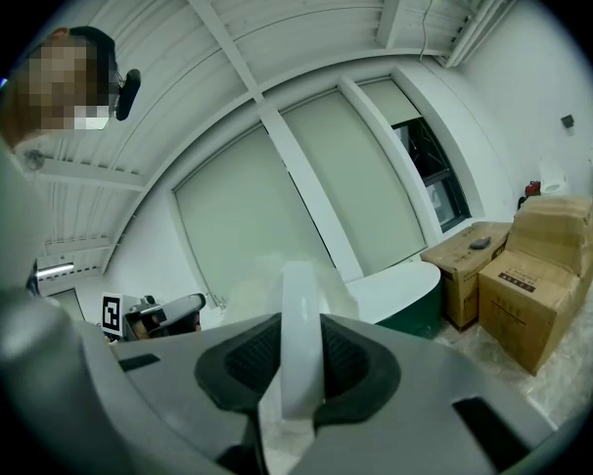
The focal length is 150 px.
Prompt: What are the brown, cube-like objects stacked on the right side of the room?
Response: Cardboard boxes

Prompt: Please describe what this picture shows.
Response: The picture shows a fisheye view from a gripper with dark finger pads in a white room with covered windows, cardboard boxes, a rounded white-topped table and a person whose face is blurred.

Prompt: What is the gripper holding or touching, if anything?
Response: A white, upright, bar-like object

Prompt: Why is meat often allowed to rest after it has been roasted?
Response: Resting allows the juices to redistribute, so the meat stays moist when it is sliced.

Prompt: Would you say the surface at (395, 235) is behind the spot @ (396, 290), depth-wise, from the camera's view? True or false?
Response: True.

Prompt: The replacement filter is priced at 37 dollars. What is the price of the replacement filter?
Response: 37 dollars

